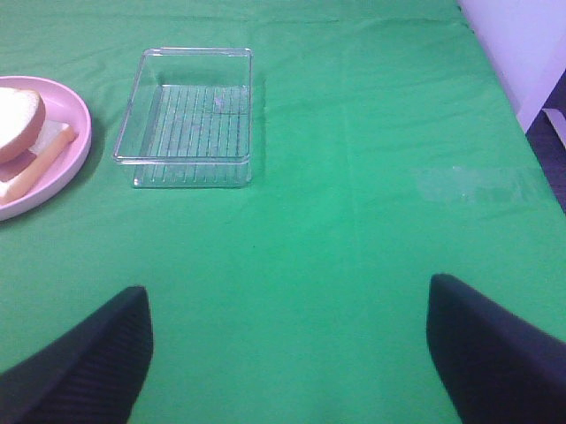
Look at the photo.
the point at (11,76) distance from viewpoint: 0.522 m
the point at (90,167) depth: 0.472 m
the point at (525,89) z-depth: 0.565 m
measured distance the point at (90,167) to the point at (11,76): 0.165 m
nearer of the point at (196,274) and the point at (136,180): the point at (196,274)
the point at (194,230) observed depth: 0.426 m
